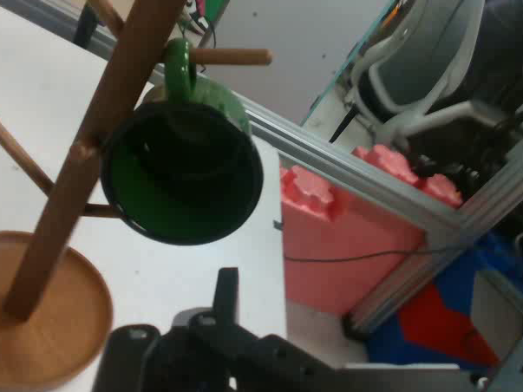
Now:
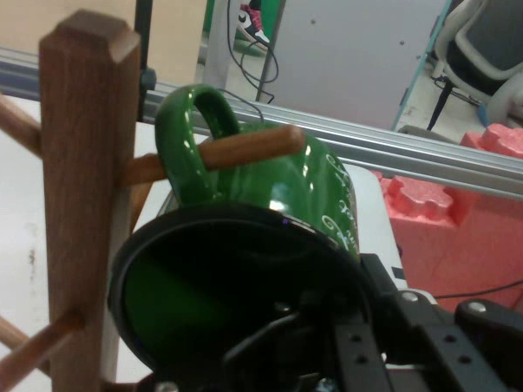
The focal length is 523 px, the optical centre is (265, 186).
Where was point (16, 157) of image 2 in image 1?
out of view
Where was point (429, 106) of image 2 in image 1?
[335, 124]
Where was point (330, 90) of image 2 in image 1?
[256, 79]
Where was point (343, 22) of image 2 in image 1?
[280, 24]
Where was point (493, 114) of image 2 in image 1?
[381, 139]
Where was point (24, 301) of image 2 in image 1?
out of view
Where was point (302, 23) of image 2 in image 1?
[246, 14]
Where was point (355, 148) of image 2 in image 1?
[267, 132]
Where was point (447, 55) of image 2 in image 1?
[359, 82]
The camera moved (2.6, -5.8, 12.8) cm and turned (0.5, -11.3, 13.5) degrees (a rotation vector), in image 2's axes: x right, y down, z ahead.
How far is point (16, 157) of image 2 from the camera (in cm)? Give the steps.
Same point in image 1: out of view, so can't triangulate
Depth: about 59.4 cm
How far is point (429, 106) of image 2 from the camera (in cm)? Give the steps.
Same point in image 1: (335, 124)
Lens distortion: small
With the camera's turn undone = (335, 124) rotated by (-0.5, 11.3, -13.5) degrees = (426, 98)
Disparity in y = 98 - 106 = -8 px, too small to triangulate
Depth: about 255.4 cm
